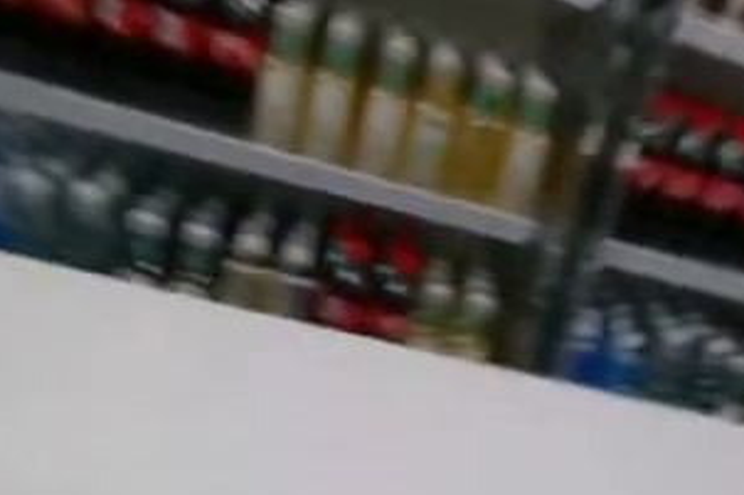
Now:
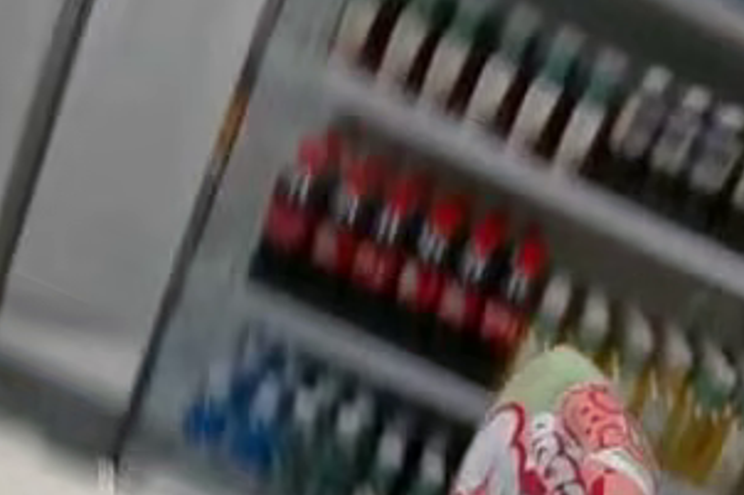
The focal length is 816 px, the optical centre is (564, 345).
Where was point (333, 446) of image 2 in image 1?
[79, 226]
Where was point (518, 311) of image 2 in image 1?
[255, 35]
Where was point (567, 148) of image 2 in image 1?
out of view
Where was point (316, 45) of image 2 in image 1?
out of view
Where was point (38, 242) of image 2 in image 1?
out of view
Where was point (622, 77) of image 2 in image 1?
out of view
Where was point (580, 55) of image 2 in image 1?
out of view
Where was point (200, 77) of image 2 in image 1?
out of view
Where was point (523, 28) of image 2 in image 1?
out of view
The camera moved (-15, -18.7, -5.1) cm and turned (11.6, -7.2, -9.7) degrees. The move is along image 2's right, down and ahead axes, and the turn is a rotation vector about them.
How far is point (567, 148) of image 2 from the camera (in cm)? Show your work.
Same point in image 1: out of view, so can't triangulate
Estimated depth ≈ 121.5 cm
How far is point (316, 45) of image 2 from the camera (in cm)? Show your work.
Same point in image 1: out of view, so can't triangulate
Estimated depth ≈ 118.0 cm
